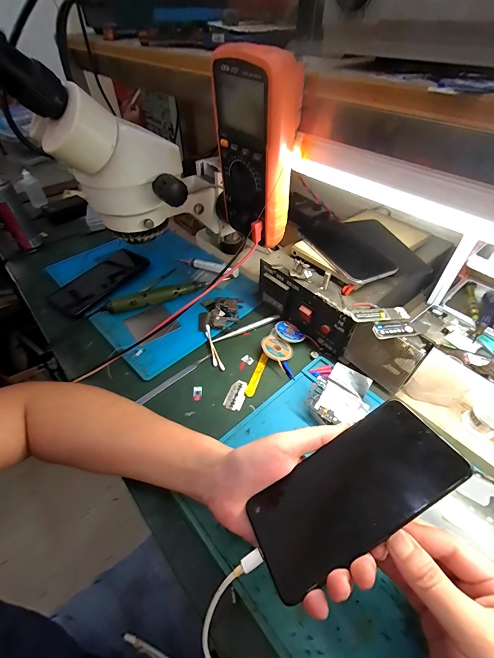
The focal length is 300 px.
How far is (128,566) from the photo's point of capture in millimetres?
465

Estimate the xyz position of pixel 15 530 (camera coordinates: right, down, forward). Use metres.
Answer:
(-0.675, 0.588, 0.877)

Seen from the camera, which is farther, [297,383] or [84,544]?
[84,544]

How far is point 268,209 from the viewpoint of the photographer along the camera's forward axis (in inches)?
12.85

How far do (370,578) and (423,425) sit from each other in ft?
0.364

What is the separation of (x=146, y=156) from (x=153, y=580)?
0.565m

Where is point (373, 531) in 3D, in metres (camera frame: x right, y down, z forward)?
(0.086, 0.138, 0.206)

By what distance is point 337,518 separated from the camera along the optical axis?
223 millimetres

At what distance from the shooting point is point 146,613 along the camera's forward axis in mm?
413

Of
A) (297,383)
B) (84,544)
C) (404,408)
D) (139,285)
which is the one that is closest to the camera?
(404,408)

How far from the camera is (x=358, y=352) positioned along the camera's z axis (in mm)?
387

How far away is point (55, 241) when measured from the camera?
61.4 cm

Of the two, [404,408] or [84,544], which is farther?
[84,544]

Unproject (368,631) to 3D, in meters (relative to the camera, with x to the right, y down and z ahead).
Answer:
(0.094, 0.233, 0.233)

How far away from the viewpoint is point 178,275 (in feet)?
1.813

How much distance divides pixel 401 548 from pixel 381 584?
8.6cm

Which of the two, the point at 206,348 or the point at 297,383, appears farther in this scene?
the point at 206,348

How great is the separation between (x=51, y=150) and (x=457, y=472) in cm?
44.3

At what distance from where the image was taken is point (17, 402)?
29.8 centimetres

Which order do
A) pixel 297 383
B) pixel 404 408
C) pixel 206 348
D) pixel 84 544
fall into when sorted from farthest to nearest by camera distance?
1. pixel 84 544
2. pixel 206 348
3. pixel 297 383
4. pixel 404 408

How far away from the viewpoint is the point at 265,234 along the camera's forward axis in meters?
0.353

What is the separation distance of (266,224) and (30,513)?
43.46 inches

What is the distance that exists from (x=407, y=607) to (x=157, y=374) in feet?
1.105
